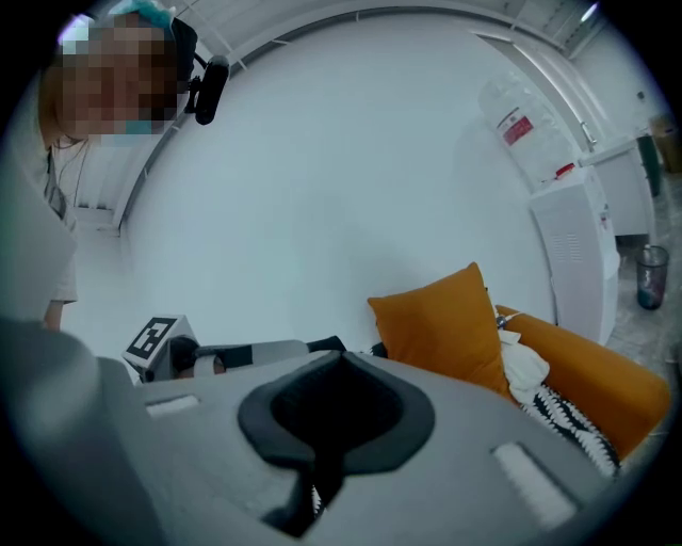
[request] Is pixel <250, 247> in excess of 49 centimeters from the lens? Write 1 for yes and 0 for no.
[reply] 1
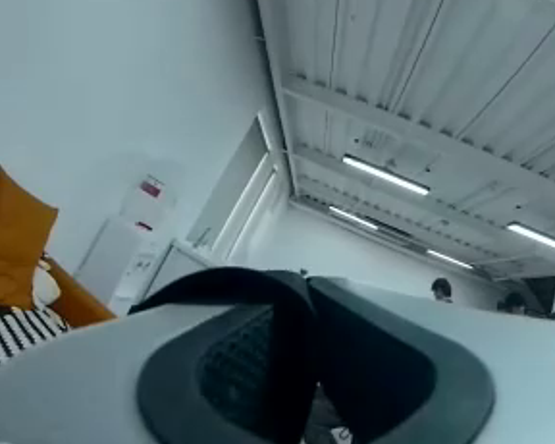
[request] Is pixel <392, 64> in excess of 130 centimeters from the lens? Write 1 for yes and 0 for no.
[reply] 1
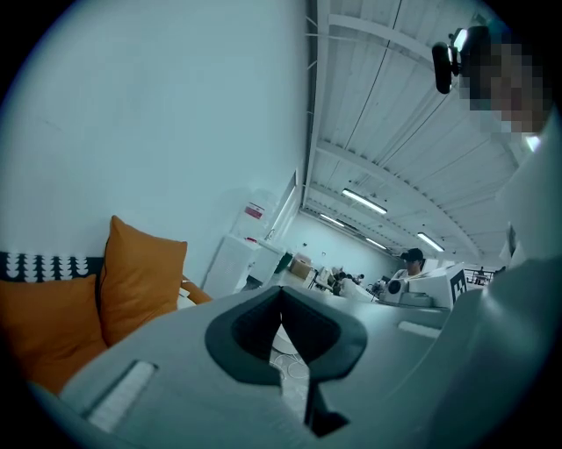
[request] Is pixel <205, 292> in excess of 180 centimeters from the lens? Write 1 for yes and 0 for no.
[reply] 0
